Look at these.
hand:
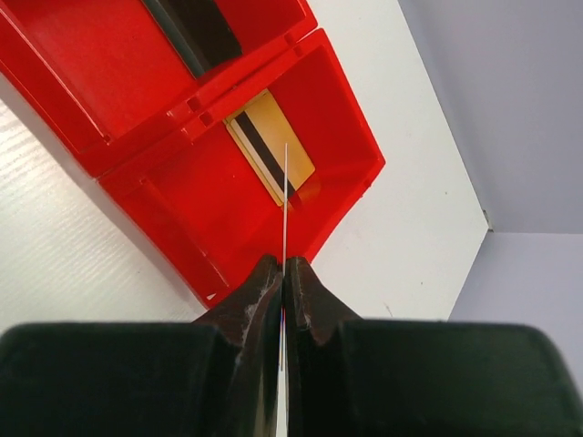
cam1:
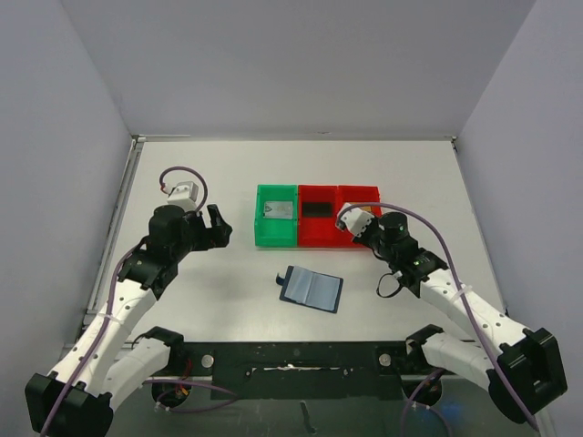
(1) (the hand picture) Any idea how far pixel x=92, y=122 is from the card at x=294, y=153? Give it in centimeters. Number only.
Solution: 18.0
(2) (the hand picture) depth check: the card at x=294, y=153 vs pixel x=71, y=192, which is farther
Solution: card at x=294, y=153
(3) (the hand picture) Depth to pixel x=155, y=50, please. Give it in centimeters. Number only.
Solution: 25.5
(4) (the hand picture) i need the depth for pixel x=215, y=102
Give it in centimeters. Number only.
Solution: 20.1
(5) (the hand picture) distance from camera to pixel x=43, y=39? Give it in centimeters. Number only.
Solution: 21.2
